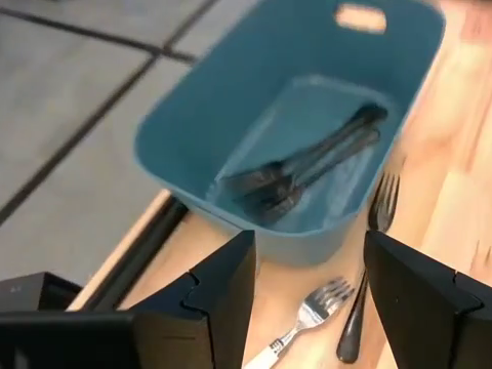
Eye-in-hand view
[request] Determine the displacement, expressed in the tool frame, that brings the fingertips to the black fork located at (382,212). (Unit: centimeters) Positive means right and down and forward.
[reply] [8.8, 7.6, 19.6]
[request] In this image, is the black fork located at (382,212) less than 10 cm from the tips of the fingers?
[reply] No.
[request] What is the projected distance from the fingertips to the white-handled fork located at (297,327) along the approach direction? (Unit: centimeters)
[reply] 12.3
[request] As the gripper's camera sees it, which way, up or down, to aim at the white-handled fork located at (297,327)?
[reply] down
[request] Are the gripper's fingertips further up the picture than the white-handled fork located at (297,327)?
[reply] Yes.
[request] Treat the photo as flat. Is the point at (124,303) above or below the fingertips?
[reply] Below.
